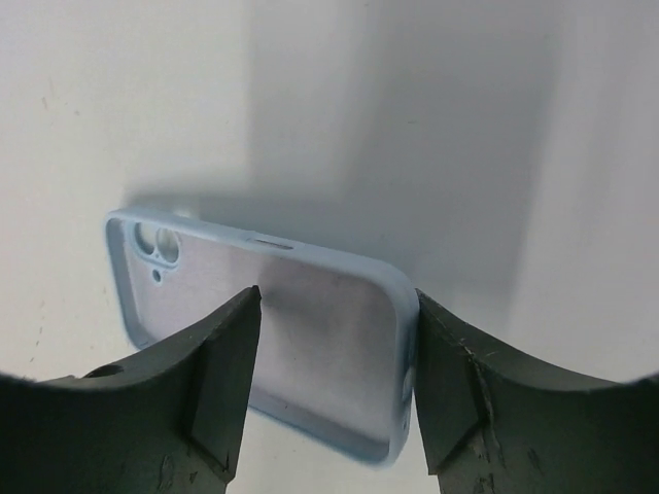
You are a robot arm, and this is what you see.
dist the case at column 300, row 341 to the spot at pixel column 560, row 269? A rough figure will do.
I get 0.10 m.
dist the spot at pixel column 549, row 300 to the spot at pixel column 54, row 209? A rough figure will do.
I get 0.23 m.
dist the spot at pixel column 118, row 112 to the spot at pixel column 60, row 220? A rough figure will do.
I get 0.07 m.
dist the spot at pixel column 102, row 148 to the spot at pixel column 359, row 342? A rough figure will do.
I get 0.15 m.
